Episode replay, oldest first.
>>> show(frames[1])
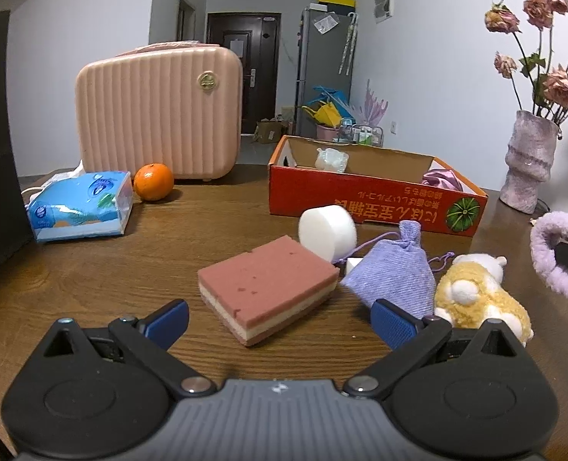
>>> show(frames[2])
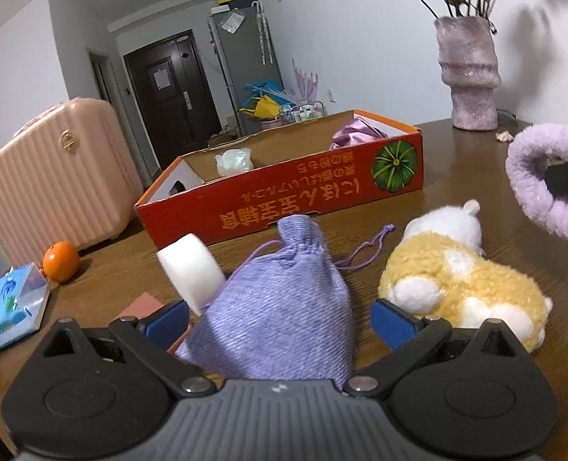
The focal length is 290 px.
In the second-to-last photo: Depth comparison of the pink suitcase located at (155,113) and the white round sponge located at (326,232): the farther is the pink suitcase.
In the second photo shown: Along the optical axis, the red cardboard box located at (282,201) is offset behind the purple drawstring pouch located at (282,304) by 15 centimetres.
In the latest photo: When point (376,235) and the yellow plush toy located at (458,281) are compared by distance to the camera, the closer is the yellow plush toy located at (458,281).
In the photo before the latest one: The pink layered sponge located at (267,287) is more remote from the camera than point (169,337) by 10 centimetres.
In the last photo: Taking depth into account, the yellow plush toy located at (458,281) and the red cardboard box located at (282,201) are 21 centimetres apart.
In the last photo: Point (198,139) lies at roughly 439 centimetres from the camera.
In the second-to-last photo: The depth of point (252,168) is 57 centimetres.
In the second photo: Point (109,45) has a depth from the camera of 295 centimetres.
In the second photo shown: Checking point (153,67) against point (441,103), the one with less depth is point (441,103).
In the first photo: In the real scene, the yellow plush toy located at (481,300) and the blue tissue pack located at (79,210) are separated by 42 centimetres, point to point.
